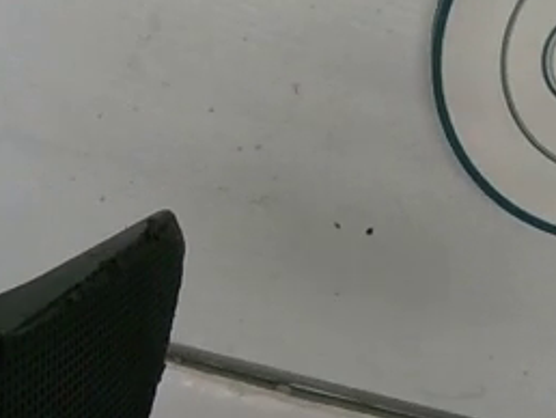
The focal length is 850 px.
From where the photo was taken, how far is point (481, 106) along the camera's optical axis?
0.394 metres

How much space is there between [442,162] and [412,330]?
9.8 centimetres

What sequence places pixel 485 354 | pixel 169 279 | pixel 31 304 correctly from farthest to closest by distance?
1. pixel 485 354
2. pixel 169 279
3. pixel 31 304

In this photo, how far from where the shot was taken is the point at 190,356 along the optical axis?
477 mm

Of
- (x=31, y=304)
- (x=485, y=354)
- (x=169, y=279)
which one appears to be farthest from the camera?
(x=485, y=354)

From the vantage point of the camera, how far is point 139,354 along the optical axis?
135 millimetres

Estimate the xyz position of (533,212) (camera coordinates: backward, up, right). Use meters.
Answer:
(-0.414, -0.002, 0.128)

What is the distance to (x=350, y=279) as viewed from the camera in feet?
1.456

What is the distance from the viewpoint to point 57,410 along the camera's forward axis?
4.19 inches

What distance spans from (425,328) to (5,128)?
234 millimetres

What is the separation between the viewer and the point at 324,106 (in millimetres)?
406

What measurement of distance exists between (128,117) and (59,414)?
0.326 meters

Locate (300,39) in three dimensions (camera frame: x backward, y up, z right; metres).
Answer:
(-0.393, 0.079, 0.011)

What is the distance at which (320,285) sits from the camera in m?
0.448

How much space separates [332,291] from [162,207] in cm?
9.7

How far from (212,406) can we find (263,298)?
72 millimetres

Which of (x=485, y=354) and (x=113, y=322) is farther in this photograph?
(x=485, y=354)

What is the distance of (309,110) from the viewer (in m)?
0.408

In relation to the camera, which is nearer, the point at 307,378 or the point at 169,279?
the point at 169,279

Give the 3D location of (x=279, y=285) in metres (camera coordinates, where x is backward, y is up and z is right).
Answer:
(-0.451, -0.039, 0.002)

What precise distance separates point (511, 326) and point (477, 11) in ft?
0.562

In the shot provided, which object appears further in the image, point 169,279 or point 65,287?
point 169,279

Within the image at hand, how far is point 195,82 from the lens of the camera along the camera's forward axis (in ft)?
1.345
